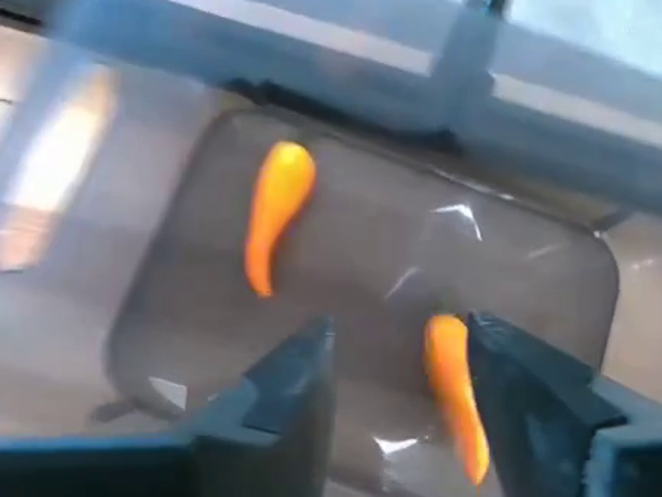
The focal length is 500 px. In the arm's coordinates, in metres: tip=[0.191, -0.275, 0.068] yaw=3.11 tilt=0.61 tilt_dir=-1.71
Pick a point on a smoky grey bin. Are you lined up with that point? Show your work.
Smoky grey bin: pixel (370, 277)
Going straight down, the gripper lands at: (377, 348)
Error right in the image ≈ -0.003 m
Error up in the image ≈ 0.026 m
Image right, in the arm's axes = (cos(yaw), sin(yaw)) = (cos(3.11), sin(3.11)) = (-1.000, 0.032)
Image up, in the arm's axes = (-sin(yaw), cos(yaw)) = (-0.032, -1.000)
Move = error right · image right + error up · image up = -0.003 · (-1.000, 0.032) + 0.026 · (-0.032, -1.000) = (0.002, -0.026) m
Target = tip + move = (0.191, -0.275) + (0.002, -0.026) = (0.193, -0.301) m
Length of the move = √(0.002² + (-0.026)²) = 0.026 m
Lined up (within 0.02 m)? 0.026 ≥ 0.02, so no
